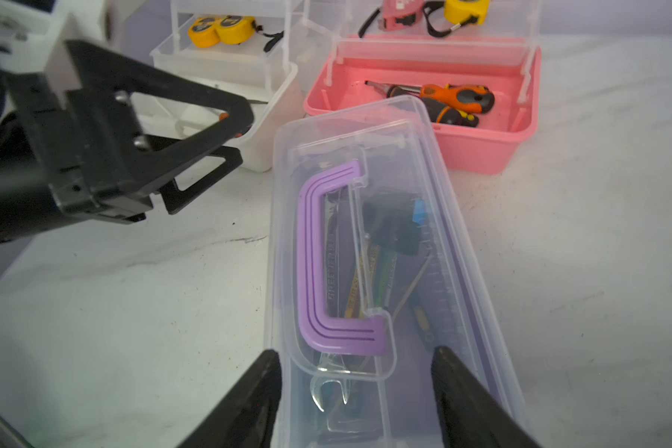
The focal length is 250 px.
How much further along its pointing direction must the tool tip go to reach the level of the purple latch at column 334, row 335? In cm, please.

The purple latch at column 334, row 335: 4.6 centimetres.

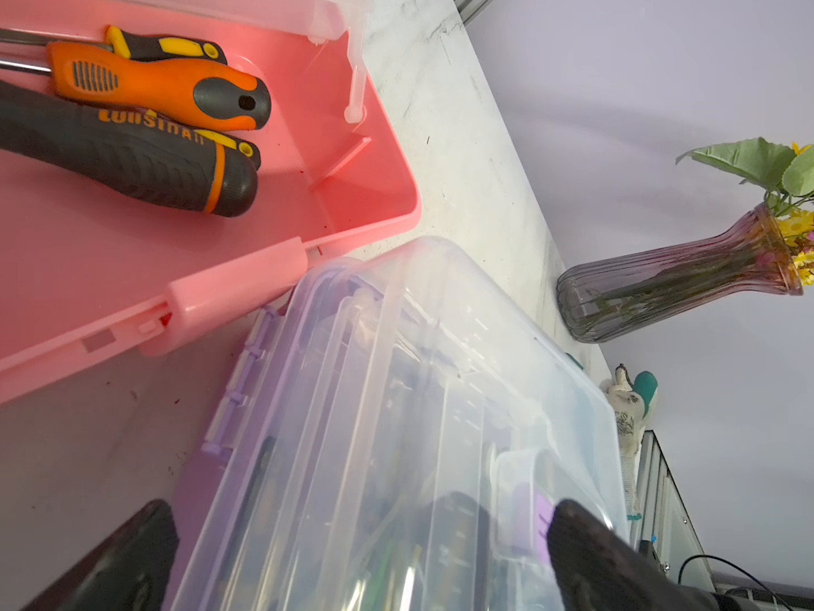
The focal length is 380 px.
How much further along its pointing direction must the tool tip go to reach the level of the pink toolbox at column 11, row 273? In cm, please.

The pink toolbox at column 11, row 273: 6.8 centimetres.

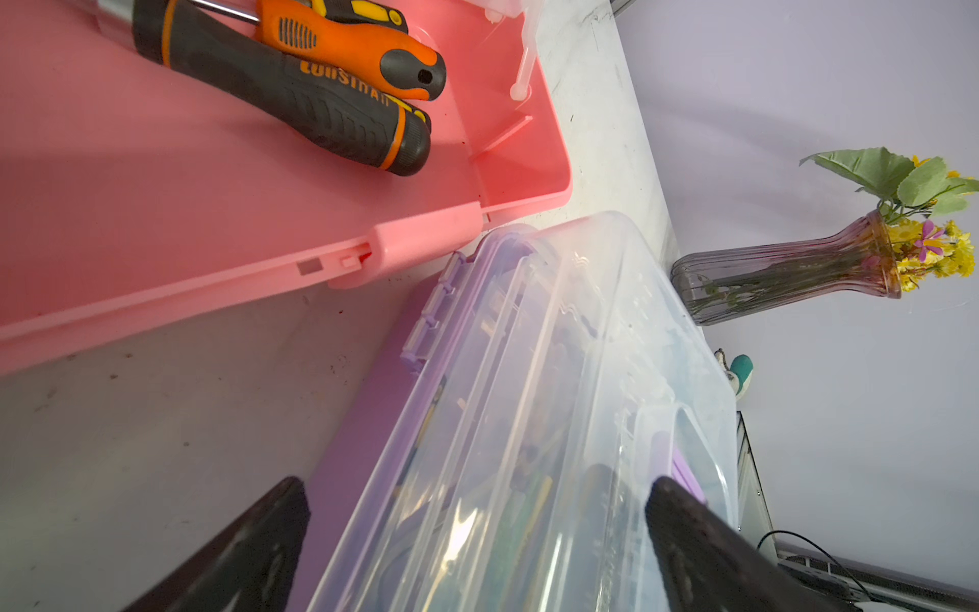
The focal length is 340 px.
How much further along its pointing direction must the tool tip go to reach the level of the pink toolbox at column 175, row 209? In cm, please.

The pink toolbox at column 175, row 209: 7.3 centimetres.

